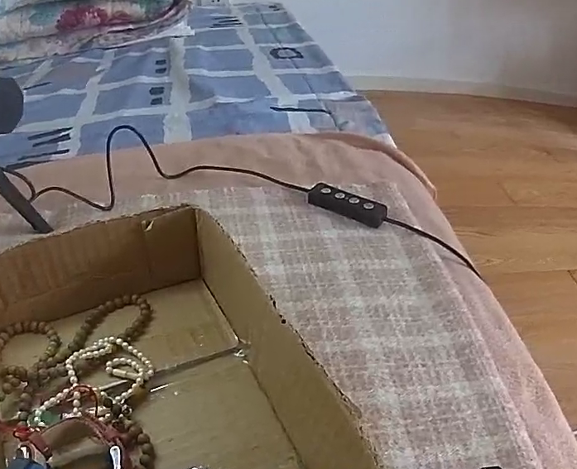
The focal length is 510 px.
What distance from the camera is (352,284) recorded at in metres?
0.36

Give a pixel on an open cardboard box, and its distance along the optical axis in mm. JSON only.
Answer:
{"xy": [298, 355], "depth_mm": 233}

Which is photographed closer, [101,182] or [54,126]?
[101,182]

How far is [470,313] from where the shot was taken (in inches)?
13.45

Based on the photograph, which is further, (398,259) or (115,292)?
(398,259)

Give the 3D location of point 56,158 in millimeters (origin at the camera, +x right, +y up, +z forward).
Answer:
(-275, 100, 566)

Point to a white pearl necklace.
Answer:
(103, 348)

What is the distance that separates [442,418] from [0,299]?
0.29 metres

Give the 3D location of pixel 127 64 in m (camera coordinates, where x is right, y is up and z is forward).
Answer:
(-0.294, 0.328, 0.890)

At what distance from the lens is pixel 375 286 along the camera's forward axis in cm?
35.7

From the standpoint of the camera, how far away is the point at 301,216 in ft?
1.42

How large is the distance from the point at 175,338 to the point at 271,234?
0.441 ft

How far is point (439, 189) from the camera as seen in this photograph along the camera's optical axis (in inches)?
45.28

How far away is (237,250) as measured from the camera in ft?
0.93

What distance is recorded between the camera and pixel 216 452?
0.796ft

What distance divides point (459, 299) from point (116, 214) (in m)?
0.29

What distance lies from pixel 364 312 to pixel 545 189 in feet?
3.50

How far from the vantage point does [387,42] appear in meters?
1.61

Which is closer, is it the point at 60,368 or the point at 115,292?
the point at 60,368
